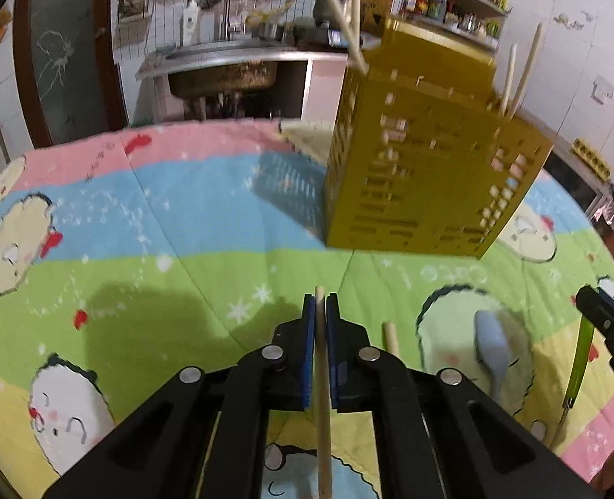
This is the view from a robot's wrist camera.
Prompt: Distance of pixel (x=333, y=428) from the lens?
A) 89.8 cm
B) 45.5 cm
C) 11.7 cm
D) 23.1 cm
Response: C)

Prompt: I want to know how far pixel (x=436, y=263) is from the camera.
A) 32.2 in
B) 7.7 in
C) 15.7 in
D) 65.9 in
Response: B)

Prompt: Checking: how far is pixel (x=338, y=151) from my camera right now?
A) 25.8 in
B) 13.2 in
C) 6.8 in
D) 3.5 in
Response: C)

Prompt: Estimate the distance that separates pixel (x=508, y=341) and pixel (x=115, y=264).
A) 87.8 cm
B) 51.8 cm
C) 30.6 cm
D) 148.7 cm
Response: C)

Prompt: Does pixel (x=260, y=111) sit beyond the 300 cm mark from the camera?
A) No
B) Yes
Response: A)

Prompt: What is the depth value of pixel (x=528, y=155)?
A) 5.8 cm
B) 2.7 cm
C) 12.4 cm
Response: C)

